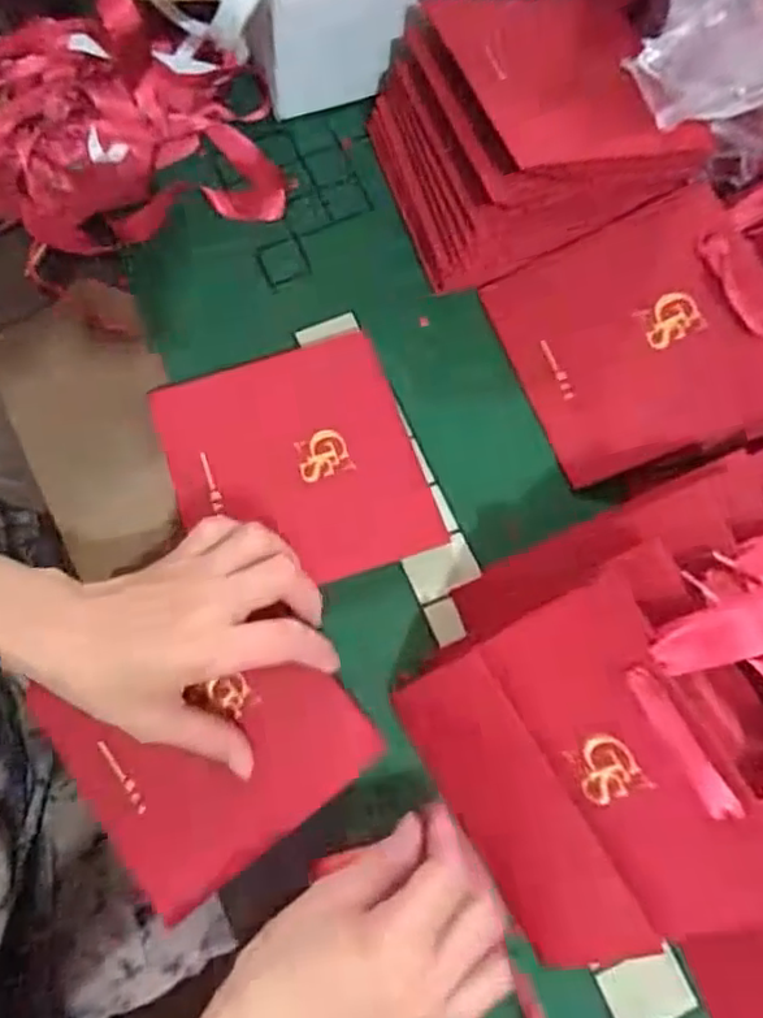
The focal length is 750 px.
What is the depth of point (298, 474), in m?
0.428
